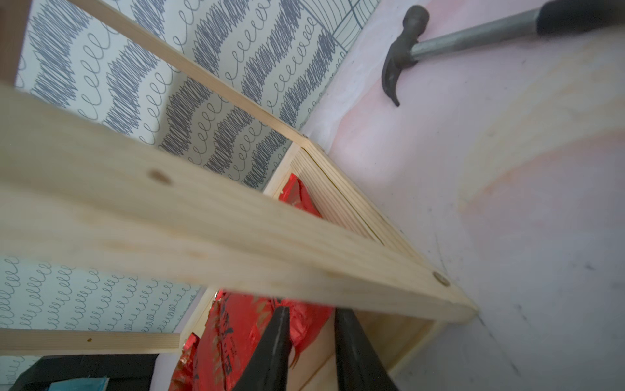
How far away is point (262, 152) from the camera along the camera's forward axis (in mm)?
322

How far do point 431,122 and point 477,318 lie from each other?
9.8 centimetres

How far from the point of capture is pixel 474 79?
121 millimetres

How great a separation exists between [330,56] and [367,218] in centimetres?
23.9

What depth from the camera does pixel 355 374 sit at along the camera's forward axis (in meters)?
0.064

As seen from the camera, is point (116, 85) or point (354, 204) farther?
point (116, 85)

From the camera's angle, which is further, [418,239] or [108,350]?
[108,350]

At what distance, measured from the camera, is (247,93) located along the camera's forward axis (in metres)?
0.274

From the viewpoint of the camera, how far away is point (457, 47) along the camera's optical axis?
12.8 centimetres

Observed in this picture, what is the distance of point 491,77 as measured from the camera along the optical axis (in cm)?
11.5

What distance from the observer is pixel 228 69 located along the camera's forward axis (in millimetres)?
255

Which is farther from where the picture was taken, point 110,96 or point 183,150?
point 183,150

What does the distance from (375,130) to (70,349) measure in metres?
0.363

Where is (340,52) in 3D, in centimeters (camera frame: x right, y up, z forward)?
(3.9, 16.6, 28.2)

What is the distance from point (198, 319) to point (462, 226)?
0.296 m

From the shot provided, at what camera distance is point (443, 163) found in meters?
0.118

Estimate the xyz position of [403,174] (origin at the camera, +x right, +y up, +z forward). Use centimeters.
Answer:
(5.9, 1.0, 13.7)
